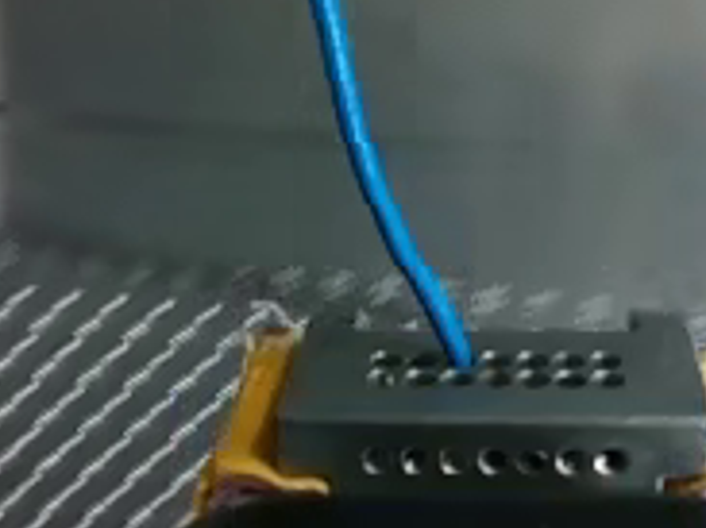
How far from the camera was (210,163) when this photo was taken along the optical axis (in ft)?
1.48

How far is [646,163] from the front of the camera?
1.313 feet

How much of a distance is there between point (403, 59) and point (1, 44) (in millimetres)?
158

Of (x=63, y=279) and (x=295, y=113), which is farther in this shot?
(x=63, y=279)

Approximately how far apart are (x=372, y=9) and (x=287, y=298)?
115 millimetres

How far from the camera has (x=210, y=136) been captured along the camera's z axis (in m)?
0.45

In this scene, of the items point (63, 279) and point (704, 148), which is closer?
point (704, 148)

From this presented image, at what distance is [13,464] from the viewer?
1.671ft

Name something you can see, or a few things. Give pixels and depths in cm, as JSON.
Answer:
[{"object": "connector", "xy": [488, 429], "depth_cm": 10.7}]

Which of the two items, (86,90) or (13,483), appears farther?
(13,483)

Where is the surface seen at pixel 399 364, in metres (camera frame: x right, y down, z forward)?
(0.005, 0.010, 0.117)

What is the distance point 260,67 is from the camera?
1.428 feet

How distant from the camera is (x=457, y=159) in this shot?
1.381 ft

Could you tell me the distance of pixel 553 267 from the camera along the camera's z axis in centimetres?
41.9

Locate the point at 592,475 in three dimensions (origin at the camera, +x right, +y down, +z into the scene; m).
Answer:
(0.023, 0.020, 0.108)

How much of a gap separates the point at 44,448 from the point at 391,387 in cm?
41.7

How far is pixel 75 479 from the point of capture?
1.647 feet

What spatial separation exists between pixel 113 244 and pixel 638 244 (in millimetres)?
206
